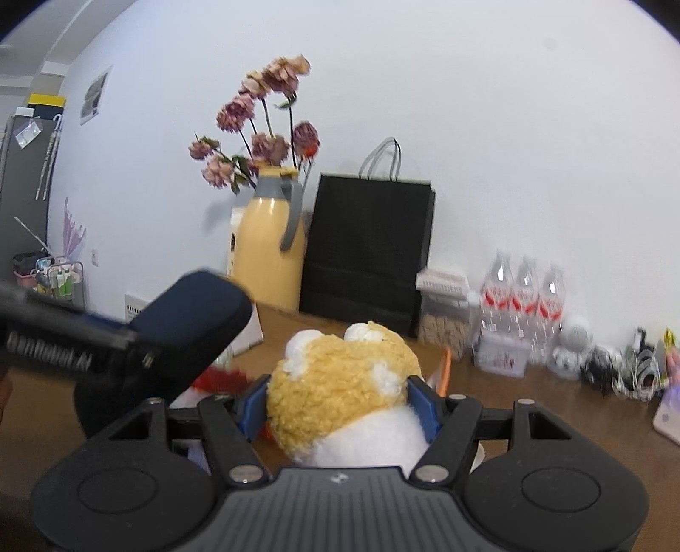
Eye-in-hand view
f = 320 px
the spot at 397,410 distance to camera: 10.9cm
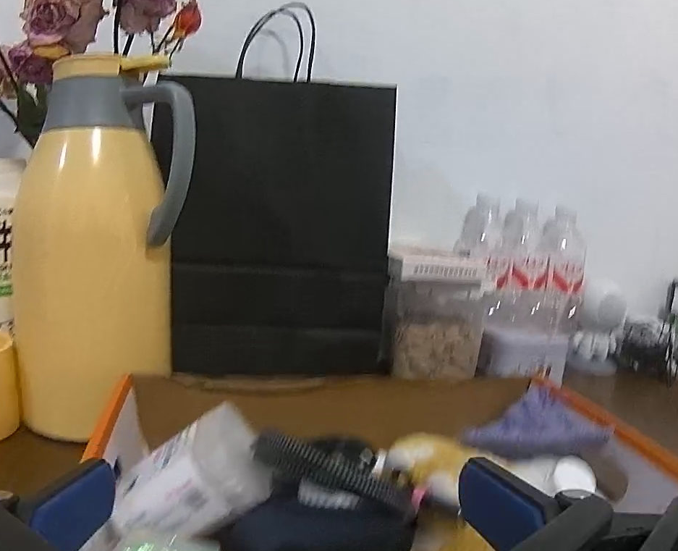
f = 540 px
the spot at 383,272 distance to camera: 56.8cm
